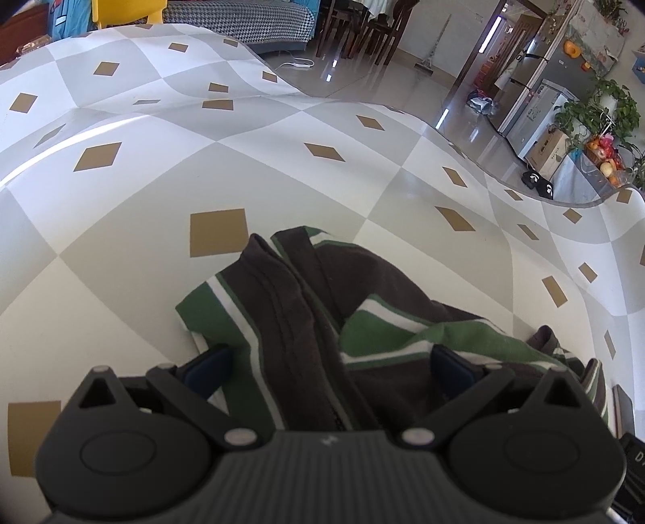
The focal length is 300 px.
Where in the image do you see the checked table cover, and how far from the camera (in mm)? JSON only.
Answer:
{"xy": [363, 190], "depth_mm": 295}

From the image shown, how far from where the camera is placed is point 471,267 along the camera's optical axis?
27.6cm

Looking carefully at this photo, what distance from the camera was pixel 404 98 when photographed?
1783 millimetres

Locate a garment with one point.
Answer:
(322, 315)

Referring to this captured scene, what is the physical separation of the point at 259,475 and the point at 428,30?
16.270 ft

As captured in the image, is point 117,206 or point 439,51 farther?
point 439,51

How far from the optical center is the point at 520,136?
1.921 metres

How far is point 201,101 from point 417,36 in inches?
181.35

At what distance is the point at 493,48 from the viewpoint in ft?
9.921

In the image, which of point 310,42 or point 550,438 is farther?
point 310,42

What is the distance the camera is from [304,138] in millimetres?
353

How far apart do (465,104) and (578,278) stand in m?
3.136

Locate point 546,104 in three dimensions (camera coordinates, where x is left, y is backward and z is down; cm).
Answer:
(-167.0, -156.1, -133.4)

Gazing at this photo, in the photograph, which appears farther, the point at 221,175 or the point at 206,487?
the point at 221,175

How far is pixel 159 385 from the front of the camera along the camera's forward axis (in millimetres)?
75

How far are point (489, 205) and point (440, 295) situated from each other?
0.337m

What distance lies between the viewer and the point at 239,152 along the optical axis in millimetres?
272

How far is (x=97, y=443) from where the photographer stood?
0.147 ft

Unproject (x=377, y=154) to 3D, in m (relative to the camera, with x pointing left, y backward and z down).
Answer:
(-0.070, -0.401, -0.176)
